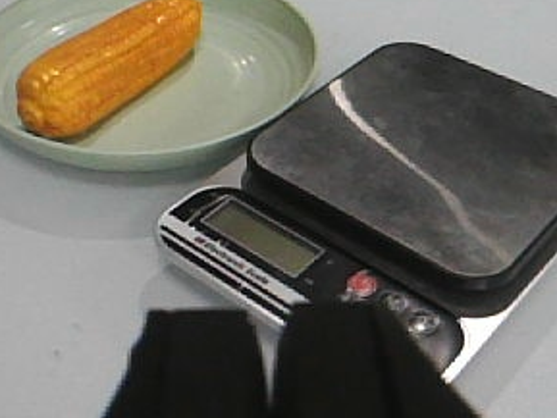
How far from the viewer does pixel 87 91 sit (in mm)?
477

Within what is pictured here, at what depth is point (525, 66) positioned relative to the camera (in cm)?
57.5

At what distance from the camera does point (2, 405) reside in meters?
0.377

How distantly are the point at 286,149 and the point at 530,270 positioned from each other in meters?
0.120

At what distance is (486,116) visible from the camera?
46.4cm

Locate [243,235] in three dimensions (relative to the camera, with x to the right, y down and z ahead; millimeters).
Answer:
(-15, 12, 416)

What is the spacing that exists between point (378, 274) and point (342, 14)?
0.877ft

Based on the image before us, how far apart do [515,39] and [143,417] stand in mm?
539

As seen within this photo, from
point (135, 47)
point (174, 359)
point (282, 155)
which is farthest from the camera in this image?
point (135, 47)

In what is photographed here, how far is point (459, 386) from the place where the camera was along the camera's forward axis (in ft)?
1.282

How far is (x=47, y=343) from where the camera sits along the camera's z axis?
400mm

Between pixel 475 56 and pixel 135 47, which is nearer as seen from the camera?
pixel 135 47

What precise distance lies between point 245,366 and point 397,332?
0.060 ft

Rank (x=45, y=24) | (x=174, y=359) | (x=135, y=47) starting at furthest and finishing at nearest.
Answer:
(x=45, y=24) > (x=135, y=47) > (x=174, y=359)

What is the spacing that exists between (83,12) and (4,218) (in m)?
0.177

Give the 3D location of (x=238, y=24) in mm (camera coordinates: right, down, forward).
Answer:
(-25, -114, 578)

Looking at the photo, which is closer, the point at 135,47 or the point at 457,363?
the point at 457,363

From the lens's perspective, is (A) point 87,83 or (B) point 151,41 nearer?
(A) point 87,83

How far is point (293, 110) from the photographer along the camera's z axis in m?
0.463

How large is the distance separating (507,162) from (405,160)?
1.82 inches

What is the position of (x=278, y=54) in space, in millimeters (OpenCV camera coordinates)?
(0, -91, 553)

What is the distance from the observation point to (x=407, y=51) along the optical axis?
0.508 meters

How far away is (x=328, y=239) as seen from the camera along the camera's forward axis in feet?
1.356
